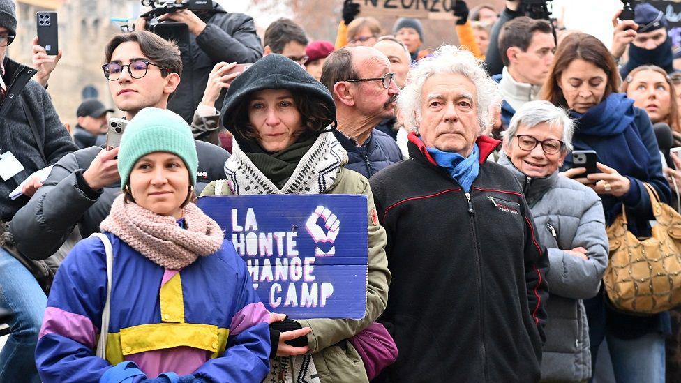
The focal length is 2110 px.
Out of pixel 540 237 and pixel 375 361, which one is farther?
pixel 540 237

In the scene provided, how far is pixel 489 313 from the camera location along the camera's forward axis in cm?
946

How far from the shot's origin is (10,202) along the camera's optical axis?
440 inches

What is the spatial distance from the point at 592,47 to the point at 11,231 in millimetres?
4816

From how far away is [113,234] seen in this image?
24.9 feet

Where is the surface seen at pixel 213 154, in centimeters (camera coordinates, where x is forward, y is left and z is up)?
(1075, 65, 19)

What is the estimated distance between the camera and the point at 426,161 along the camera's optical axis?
991 cm

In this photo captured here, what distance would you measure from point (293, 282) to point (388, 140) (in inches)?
137

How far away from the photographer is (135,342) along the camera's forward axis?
291 inches

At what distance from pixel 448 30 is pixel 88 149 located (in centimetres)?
6130

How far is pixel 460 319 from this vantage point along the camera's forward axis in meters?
9.43

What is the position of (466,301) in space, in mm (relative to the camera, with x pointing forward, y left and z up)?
(9437, -565, -491)

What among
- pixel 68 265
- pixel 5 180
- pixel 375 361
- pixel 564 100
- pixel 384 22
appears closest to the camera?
pixel 68 265

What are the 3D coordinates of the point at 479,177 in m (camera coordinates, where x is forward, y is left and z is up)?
(9.91, -0.66, 0.07)

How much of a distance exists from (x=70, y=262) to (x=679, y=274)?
600 centimetres

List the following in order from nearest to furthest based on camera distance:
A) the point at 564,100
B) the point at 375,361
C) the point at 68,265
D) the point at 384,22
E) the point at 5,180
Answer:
the point at 68,265, the point at 375,361, the point at 5,180, the point at 564,100, the point at 384,22

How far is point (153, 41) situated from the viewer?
37.4 ft

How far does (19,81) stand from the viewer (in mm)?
11477

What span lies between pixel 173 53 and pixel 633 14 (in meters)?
5.90

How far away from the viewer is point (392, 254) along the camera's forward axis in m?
9.70

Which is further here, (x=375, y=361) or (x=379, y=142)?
(x=379, y=142)

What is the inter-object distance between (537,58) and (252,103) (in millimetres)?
6448
